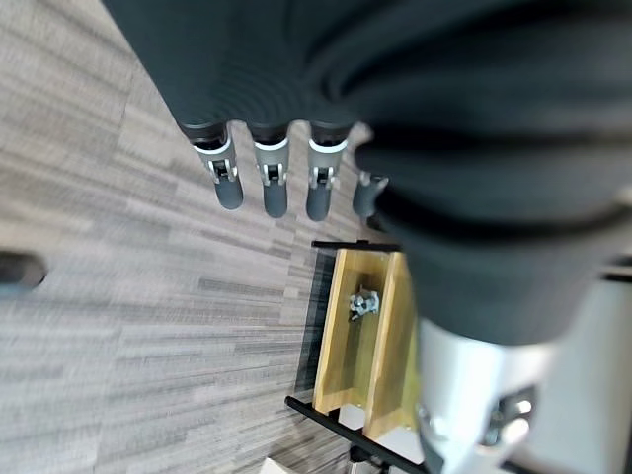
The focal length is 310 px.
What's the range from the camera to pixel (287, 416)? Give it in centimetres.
Approximately 102.1 centimetres

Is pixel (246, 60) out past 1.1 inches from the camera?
Yes

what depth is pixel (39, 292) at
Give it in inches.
Approximately 19.9 inches

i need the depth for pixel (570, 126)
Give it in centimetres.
Approximately 4.5 centimetres

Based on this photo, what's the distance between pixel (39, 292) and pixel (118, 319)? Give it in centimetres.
Approximately 13.3 centimetres

